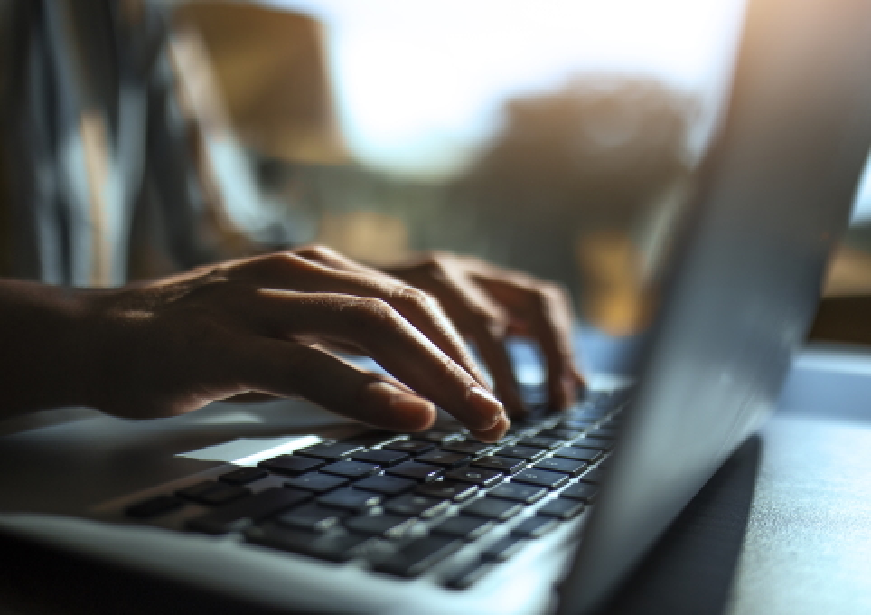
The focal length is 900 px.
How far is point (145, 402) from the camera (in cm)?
30.8
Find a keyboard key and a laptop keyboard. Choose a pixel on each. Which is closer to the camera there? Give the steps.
Keyboard key: pixel (308, 541), depth ≈ 21.1 cm
Laptop keyboard: pixel (414, 492), depth ≈ 24.6 cm
Comparison: 21.1 < 24.6
Closer: keyboard key
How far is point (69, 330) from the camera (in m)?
0.32
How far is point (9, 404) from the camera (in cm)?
30.5
